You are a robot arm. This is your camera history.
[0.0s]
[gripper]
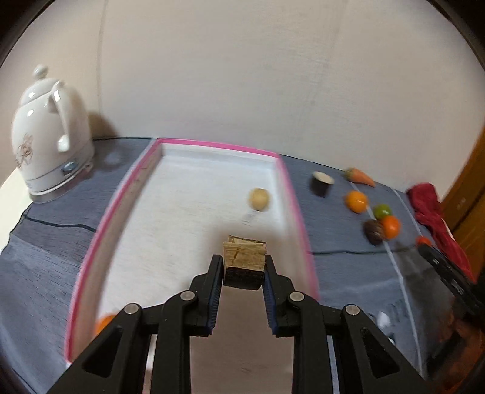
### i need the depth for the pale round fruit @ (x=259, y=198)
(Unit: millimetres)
211 mm

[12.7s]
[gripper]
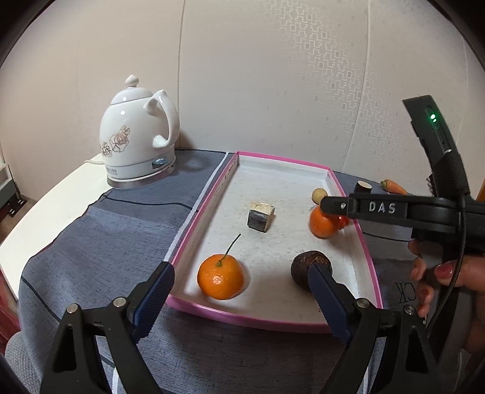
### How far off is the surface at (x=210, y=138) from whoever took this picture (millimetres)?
396 mm

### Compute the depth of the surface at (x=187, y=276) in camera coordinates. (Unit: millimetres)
165 mm

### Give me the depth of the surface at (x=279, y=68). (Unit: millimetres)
278 mm

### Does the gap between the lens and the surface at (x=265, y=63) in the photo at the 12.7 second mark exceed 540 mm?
no

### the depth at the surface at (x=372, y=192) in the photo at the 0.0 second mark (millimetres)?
333 mm

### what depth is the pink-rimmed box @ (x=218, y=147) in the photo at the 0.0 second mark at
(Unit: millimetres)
267 mm

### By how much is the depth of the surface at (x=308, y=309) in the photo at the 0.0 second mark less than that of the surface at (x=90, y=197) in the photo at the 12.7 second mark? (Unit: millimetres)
188 mm

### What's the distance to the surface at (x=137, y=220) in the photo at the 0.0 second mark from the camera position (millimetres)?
180 mm

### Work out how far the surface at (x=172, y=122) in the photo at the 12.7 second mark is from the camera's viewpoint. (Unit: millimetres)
230 mm

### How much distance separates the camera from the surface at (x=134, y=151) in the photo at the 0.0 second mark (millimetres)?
265 mm

